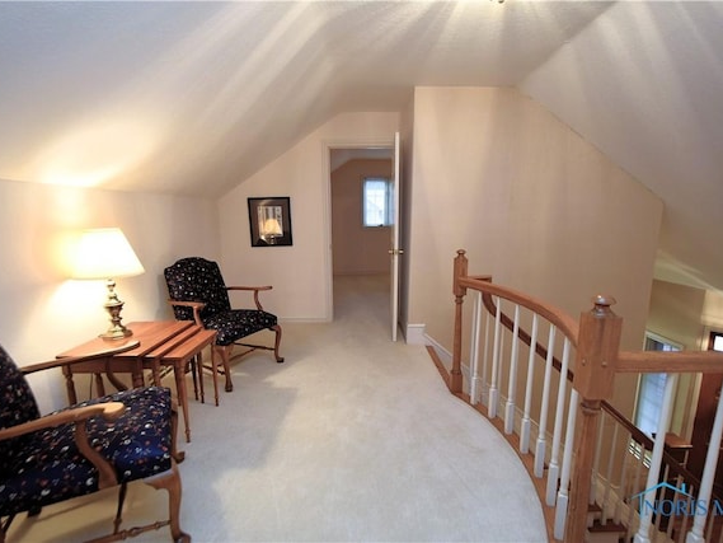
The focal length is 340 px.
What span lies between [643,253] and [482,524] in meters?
2.87

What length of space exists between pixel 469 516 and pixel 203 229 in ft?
11.0

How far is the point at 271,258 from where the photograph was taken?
4062mm

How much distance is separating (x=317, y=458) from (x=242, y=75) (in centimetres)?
216

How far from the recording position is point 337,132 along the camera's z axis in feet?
12.6

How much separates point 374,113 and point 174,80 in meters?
2.55

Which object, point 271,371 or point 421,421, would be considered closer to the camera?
point 421,421

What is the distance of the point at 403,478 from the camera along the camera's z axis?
1.66m

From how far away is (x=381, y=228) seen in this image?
7149 mm

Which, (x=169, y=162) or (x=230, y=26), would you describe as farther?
(x=169, y=162)

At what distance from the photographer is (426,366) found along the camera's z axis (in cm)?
288

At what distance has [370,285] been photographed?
6.15 metres

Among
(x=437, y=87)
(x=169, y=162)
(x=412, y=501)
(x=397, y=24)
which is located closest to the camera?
(x=412, y=501)

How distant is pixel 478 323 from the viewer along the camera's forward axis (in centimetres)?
212

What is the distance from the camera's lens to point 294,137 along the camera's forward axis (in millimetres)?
3555

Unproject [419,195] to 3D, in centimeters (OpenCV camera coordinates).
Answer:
(56, -73, 324)

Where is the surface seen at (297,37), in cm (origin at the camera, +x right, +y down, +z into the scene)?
(-36, -133, 194)

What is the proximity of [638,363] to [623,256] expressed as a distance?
8.55 ft

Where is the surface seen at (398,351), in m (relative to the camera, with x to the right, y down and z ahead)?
(0.35, 0.76, 3.22)

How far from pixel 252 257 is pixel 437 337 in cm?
232

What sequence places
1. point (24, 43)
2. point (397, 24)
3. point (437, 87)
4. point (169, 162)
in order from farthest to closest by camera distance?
point (437, 87)
point (169, 162)
point (397, 24)
point (24, 43)

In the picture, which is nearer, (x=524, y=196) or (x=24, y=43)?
(x=24, y=43)

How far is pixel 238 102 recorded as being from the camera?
2188 millimetres
